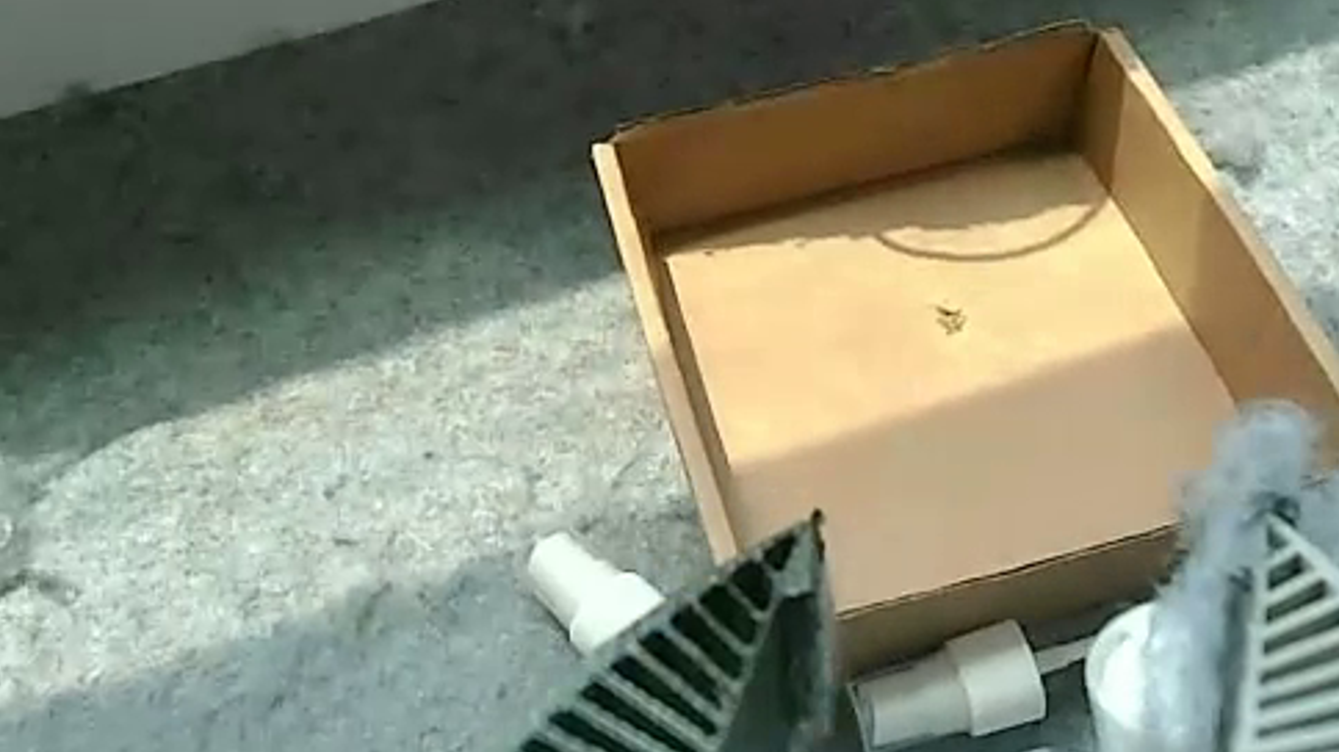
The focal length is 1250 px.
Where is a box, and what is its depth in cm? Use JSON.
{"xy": [942, 349], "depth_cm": 33.9}
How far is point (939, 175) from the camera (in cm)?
37.3
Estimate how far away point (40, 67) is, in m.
0.40
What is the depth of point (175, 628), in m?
0.30
